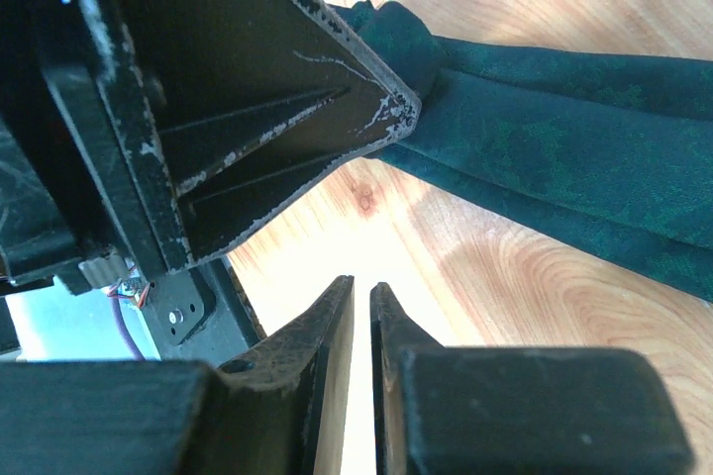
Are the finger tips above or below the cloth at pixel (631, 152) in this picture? The finger tips appear below the cloth at pixel (631, 152) in the picture.
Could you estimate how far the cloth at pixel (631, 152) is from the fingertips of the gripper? 9.2 centimeters away.
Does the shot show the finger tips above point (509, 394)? Yes.
